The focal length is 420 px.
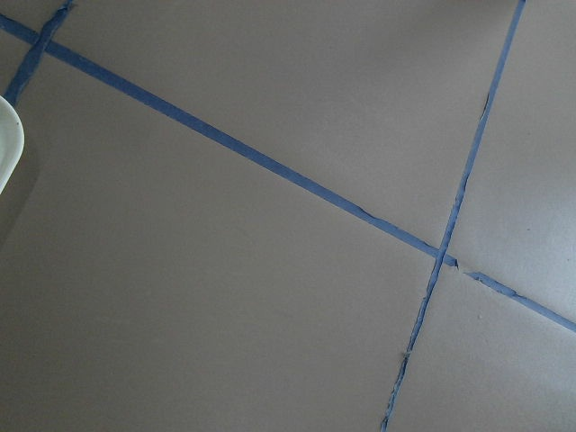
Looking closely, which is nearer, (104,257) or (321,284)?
(104,257)

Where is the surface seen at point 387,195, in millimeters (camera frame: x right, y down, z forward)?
(98, -22, 413)

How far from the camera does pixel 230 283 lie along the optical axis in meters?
0.35

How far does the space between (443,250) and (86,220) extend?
0.34m

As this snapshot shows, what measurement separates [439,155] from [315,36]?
17.8cm

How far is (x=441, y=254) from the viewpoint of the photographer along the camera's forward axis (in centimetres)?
44.1

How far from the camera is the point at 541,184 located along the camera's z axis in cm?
50.8

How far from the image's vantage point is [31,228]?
0.948 feet

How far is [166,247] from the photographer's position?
12.85 inches

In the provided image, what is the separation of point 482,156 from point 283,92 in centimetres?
24.6

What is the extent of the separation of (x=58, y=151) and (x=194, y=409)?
22.2 cm

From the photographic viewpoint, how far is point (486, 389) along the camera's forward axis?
46.7 cm

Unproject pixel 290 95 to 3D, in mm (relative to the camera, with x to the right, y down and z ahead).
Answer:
(2, -108, 371)

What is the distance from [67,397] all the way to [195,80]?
255 millimetres

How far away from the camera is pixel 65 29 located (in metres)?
0.30

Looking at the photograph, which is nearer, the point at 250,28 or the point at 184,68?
the point at 184,68

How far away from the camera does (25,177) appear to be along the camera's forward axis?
28.8 centimetres

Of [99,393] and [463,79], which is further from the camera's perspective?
[463,79]

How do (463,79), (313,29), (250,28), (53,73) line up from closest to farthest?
1. (53,73)
2. (250,28)
3. (313,29)
4. (463,79)

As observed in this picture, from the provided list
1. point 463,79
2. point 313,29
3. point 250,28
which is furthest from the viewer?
point 463,79

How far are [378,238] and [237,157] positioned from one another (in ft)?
0.52

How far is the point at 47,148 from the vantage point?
0.29 meters

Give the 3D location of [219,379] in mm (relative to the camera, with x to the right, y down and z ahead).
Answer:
(-57, 132, 342)
